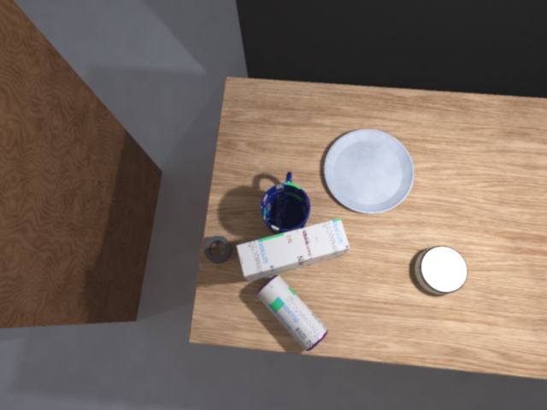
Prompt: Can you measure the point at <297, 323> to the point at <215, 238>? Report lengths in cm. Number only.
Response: 21.5

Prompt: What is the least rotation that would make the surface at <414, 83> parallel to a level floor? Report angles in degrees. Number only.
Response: 90

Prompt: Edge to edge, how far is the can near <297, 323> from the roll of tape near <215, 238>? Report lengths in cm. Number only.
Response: 8.4

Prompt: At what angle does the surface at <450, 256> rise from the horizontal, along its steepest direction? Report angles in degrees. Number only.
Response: 0

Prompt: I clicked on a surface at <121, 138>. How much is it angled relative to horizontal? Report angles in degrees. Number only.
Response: 90

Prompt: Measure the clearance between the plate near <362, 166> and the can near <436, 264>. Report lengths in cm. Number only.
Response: 9.6

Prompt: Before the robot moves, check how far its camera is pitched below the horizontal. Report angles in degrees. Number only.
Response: 75

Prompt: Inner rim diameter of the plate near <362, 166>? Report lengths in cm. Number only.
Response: 16.8

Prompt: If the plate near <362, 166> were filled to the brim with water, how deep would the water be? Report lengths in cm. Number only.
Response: 1.1

